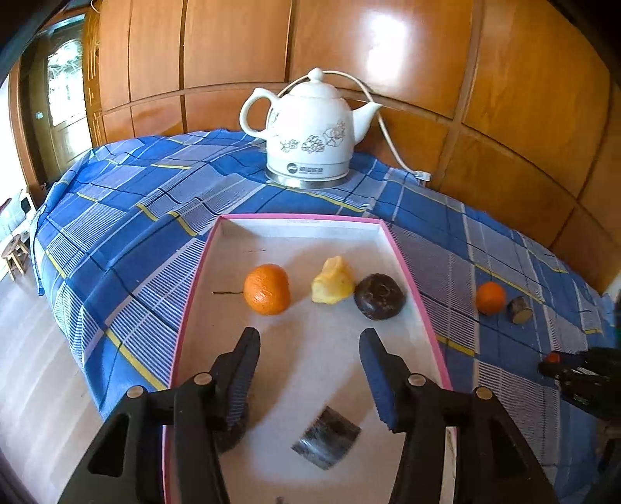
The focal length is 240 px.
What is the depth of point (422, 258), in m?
0.277
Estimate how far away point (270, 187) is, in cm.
36.2
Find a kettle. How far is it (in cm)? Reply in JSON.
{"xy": [311, 133], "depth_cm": 30.8}
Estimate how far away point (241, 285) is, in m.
0.219
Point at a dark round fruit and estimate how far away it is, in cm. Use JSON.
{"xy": [378, 296], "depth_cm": 19.2}
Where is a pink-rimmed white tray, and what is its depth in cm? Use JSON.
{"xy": [309, 368], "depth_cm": 17.0}
